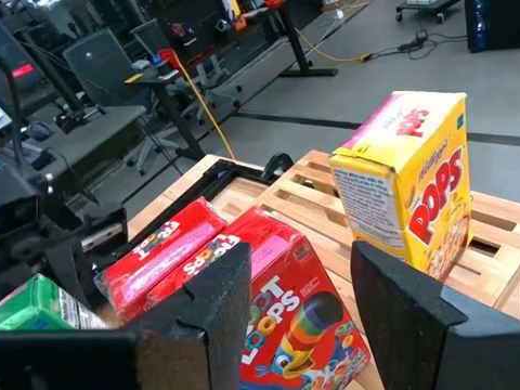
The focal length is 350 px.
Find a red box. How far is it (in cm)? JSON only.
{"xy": [186, 232], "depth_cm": 18.6}
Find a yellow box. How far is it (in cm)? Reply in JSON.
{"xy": [401, 173], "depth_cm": 16.7}
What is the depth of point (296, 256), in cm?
15.7
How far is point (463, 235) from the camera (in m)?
0.244
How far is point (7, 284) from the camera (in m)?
0.262
